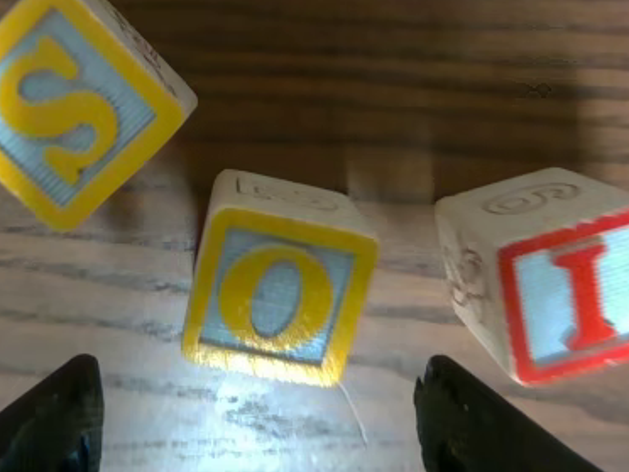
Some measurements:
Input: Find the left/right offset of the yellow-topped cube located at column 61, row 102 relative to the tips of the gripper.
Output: Left 2.9 cm
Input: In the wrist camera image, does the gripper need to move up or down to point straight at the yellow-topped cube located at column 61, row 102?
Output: Up
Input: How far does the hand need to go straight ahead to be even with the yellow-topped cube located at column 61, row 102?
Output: 1.2 cm
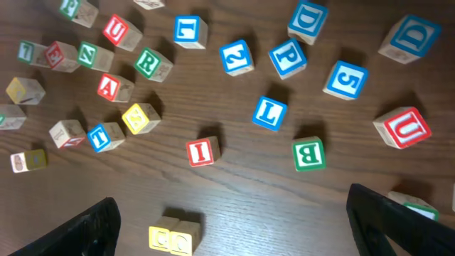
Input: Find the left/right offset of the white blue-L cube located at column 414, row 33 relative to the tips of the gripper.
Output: Right 17.0 cm
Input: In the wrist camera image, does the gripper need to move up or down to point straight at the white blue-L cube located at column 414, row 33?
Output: Up
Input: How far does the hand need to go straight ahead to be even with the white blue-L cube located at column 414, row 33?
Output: 15.2 cm
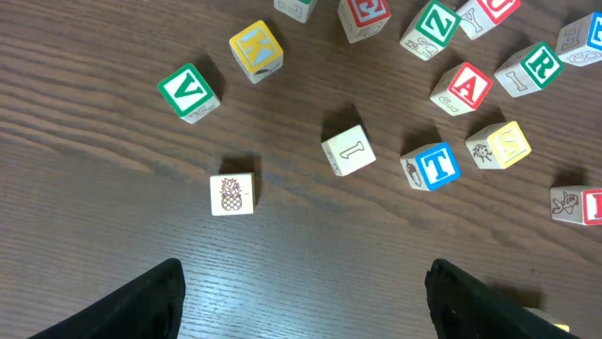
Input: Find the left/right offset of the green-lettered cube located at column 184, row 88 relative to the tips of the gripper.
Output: Left 8.4 cm
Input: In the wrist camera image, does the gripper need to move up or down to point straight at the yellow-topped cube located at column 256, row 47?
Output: Up
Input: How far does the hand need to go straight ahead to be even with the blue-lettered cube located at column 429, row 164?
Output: 14.5 cm
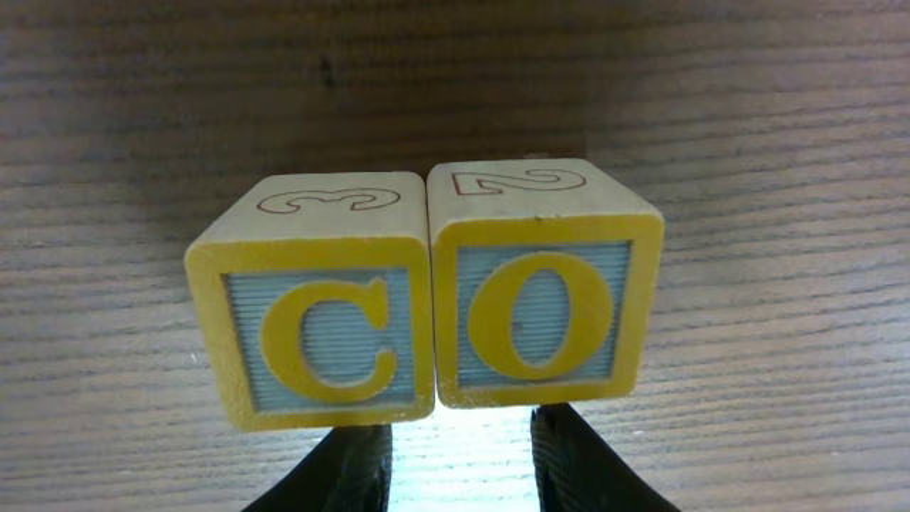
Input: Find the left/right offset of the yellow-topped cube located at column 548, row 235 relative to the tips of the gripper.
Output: Right 1.2 cm
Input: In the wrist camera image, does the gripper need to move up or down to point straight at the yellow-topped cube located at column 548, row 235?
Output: Up
